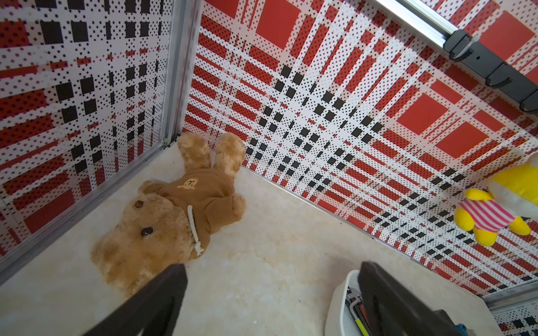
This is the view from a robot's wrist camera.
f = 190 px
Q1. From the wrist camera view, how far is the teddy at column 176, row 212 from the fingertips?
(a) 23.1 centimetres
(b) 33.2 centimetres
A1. a

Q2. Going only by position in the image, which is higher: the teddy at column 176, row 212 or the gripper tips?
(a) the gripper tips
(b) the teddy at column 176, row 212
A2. b

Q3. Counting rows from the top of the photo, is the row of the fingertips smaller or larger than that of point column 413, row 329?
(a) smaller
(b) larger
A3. a

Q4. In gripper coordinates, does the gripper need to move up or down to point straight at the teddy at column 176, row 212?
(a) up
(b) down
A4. b

